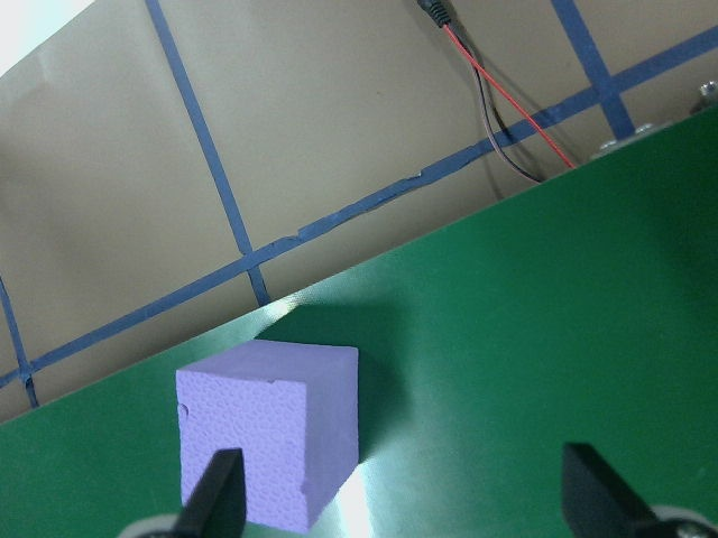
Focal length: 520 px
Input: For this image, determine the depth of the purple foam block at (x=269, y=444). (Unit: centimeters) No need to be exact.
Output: 21 cm
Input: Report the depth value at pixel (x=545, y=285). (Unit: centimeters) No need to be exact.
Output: 22 cm
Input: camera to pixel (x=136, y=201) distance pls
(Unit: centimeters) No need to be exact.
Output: 39 cm
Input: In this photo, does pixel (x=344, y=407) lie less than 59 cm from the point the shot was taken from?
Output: yes
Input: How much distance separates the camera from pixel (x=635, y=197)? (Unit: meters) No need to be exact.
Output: 0.21 m
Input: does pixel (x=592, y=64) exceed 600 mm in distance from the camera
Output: no
